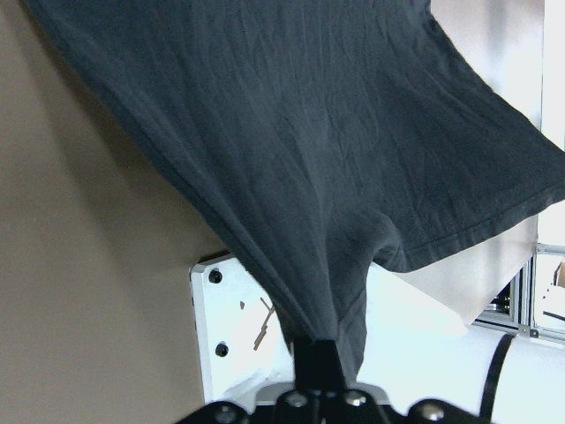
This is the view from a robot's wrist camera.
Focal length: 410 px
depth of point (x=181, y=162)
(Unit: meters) About 0.196 m.
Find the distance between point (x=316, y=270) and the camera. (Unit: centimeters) It's 18.7 cm away.
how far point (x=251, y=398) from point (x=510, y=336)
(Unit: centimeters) Close to 21.8 cm.
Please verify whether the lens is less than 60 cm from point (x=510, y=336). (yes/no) yes
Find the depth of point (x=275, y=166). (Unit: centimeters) It's 22.7 cm away.
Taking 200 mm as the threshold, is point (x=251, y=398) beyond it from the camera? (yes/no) yes
